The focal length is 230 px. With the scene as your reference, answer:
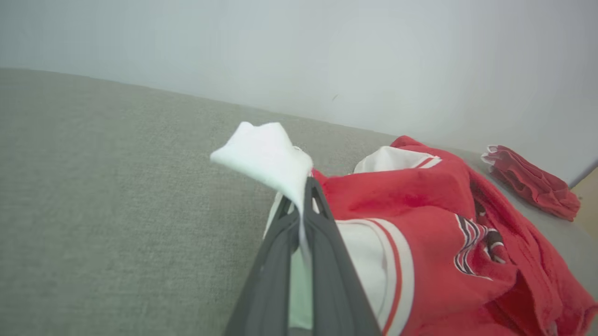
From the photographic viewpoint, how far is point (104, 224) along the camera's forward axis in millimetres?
147

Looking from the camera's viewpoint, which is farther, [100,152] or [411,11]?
[411,11]

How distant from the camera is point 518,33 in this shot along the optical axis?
0.52m

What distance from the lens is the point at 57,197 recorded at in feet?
0.49

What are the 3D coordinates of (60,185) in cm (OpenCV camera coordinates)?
(-17.9, 0.5, 15.7)

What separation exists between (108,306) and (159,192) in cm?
8.5

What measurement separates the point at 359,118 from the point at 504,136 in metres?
0.54

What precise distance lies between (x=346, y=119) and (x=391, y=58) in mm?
172

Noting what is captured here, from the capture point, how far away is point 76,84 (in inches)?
10.61

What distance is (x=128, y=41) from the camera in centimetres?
40.7

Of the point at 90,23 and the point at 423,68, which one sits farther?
the point at 423,68

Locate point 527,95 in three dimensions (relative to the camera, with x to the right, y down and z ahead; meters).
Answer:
(0.685, -0.249, 0.643)

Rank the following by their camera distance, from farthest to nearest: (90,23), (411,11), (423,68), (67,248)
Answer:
(423,68) → (411,11) → (90,23) → (67,248)

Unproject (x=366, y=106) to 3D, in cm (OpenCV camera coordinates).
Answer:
(17.2, -18.6, 58.0)

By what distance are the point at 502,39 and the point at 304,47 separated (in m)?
0.50

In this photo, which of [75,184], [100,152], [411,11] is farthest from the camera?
[411,11]

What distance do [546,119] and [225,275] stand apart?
108.1 cm

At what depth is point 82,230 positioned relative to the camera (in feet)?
0.46

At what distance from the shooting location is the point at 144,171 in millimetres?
189

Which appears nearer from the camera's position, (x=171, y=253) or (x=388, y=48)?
(x=171, y=253)

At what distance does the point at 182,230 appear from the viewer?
160 millimetres

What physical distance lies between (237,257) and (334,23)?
490 mm

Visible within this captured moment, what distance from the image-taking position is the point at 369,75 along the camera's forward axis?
53.2 centimetres
